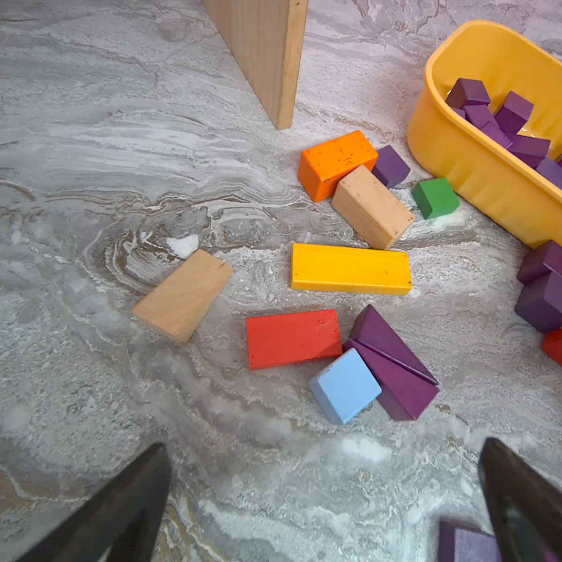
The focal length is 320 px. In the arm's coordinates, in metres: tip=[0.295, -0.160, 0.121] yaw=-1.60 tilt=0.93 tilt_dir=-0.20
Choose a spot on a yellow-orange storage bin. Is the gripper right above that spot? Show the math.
Yellow-orange storage bin: pixel (487, 185)
Where the gripper would land: (285, 444)
Error right in the image ≈ 0.158 m
Error up in the image ≈ 0.185 m
Image right, in the arm's axes = (cos(yaw), sin(yaw)) = (cos(-1.60), sin(-1.60)) = (-0.029, -1.000)
Image up, in the arm's axes = (-sin(yaw), cos(yaw)) = (1.000, -0.029)
Move = error right · image right + error up · image up = 0.158 · (-0.029, -1.000) + 0.185 · (1.000, -0.029) = (0.180, -0.163) m
Goal = tip + move = (0.295, -0.160) + (0.180, -0.163) = (0.475, -0.323) m
Length of the move = √(0.180² + (-0.163)²) = 0.243 m
Lined up (within 0.02 m)? 0.243 ≥ 0.02, so no
